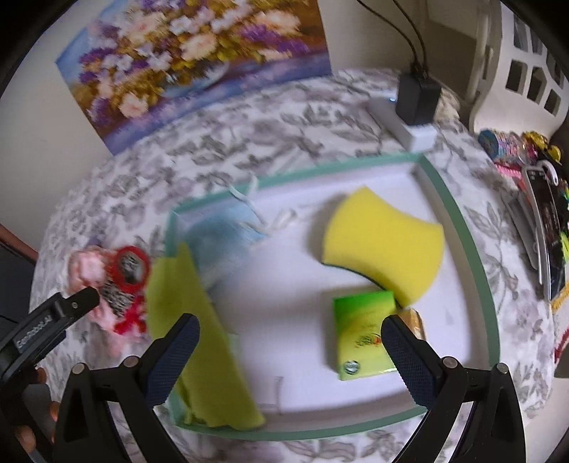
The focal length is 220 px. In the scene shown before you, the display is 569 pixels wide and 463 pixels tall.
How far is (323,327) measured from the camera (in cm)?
17.1

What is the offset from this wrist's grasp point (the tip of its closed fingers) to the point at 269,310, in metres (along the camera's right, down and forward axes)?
(-0.018, 0.015, 0.056)

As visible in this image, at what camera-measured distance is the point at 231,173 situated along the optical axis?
0.264m

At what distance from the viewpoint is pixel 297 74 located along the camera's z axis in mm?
334

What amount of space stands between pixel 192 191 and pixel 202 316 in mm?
179

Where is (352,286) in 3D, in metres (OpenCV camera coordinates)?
(0.054, 0.030, 0.179)

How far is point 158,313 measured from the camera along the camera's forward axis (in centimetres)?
16.9

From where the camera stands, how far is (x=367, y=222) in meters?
0.166

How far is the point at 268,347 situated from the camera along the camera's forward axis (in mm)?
173

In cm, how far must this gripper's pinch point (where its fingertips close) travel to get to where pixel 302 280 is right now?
6.3

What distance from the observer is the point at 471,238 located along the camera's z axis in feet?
0.470

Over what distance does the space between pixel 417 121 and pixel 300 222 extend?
19.4 cm

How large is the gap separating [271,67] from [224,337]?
1.501ft

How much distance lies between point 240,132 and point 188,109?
0.675 feet

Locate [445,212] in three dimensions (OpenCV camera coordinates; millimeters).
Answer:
(156, -38, 175)

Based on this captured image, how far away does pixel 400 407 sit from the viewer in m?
0.128

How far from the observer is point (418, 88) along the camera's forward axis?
0.156m

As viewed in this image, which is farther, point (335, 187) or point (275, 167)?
point (275, 167)

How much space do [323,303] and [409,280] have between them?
73 mm

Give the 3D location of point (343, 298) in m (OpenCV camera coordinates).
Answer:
(0.040, 0.035, 0.154)

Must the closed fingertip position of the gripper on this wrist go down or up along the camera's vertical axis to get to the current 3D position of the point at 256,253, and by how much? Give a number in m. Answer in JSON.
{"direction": "up", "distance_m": 0.035}

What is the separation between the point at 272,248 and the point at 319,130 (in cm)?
18.3

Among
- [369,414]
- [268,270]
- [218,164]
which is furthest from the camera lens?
[218,164]

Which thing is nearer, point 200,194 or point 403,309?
point 403,309

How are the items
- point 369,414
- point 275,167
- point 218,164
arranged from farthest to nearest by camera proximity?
1. point 218,164
2. point 275,167
3. point 369,414

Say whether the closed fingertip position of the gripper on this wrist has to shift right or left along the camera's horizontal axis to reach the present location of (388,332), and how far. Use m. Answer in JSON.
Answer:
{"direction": "right", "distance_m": 0.047}

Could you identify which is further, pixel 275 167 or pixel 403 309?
pixel 275 167
